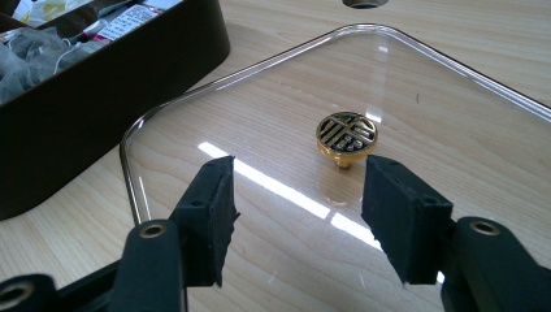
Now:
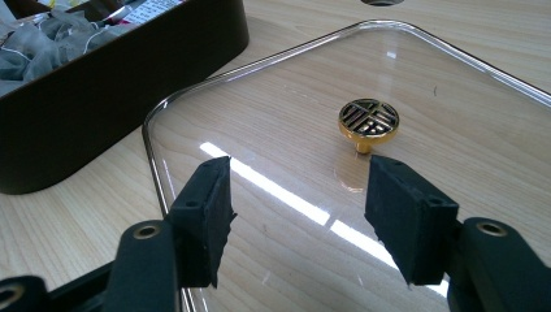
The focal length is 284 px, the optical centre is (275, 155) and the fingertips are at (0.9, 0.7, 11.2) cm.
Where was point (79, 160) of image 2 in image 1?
[55, 183]
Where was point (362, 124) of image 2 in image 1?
[340, 140]
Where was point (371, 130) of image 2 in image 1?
[348, 146]
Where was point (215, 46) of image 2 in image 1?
[193, 57]
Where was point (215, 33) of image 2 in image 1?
[193, 44]
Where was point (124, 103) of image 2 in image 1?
[99, 122]
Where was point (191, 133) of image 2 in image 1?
[170, 150]
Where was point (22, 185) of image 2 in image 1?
out of view
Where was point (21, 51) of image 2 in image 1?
out of view
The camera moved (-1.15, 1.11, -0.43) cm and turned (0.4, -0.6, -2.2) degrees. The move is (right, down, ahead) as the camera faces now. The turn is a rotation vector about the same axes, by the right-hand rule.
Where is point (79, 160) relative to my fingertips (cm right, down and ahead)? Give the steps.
Match in image 1: (55, 183)
Lens distortion: small, but the shift is too small to rely on once the turn is undone
Estimated depth: about 19.4 cm
Right of the camera = (x - centre x) * depth / focal length = (79 - 275) * 19.4 / 284 = -13.4 cm
Down from the camera = (y - centre y) * depth / focal length = (160 - 155) * 19.4 / 284 = 0.3 cm
Offset = (right, down, depth) - fingertips = (-13.4, 0.3, 19.4) - (0.9, 0.7, 11.2) = (-14.3, -0.4, 8.2) cm
If I closed now, would that point be between the fingertips? no
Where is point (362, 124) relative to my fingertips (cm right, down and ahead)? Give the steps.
Match in image 1: (340, 140)
Lens distortion: small
Without the rotation = (340, 140) rotated by (-0.4, 0.6, 2.2) degrees = (344, 145)
Disparity in y = 145 - 124 = 21 px
Pixels from centre = 145 - 155 = -10 px
Depth = (focal length * move down - pixels from centre * move ahead) / disparity = (284 * 1.11 - (-10) * (-0.43)) / 21 = (315.24 - 4.3) / 21 = 310.94 / 21 = 14.8 cm
Right of the camera = (x - centre x) * depth / focal length = (362 - 275) * 14.8 / 284 = 4.5 cm
Down from the camera = (y - centre y) * depth / focal length = (124 - 155) * 14.8 / 284 = -1.6 cm
Offset = (right, down, depth) - fingertips = (4.5, -1.6, 14.8) - (0.9, 0.7, 11.2) = (3.6, -2.3, 3.6) cm
If I closed now, would that point be between the fingertips? no
